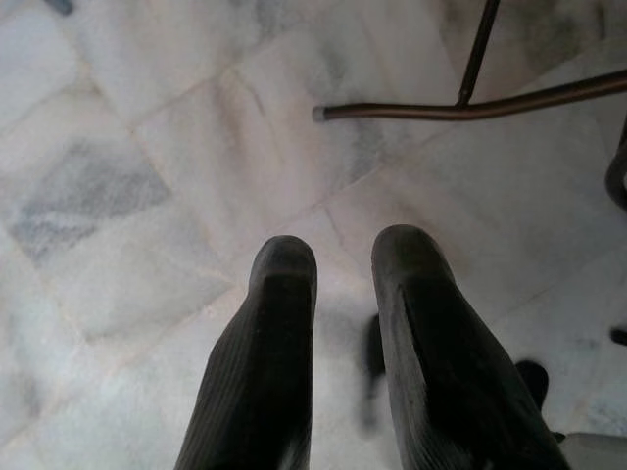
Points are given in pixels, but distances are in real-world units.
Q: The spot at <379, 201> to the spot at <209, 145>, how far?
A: The direct distance between the spot at <379, 201> and the spot at <209, 145> works out to 11.9 in.
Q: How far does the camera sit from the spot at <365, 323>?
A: The spot at <365, 323> appears at a camera distance of 26.1 in.
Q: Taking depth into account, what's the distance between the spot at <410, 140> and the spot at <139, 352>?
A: The direct distance between the spot at <410, 140> and the spot at <139, 352> works out to 22.7 in.
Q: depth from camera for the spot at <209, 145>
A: The spot at <209, 145> sits 26.6 in from the camera.
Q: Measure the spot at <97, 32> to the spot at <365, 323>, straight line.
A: The vector from the spot at <97, 32> to the spot at <365, 323> has a length of 26.6 in.
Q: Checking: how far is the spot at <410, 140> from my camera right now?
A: The spot at <410, 140> is at a depth of 27.1 in.
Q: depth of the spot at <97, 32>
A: The spot at <97, 32> is at a depth of 27.0 in.
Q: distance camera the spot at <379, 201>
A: From the viewpoint of this photo, the spot at <379, 201> is 26.7 in away.
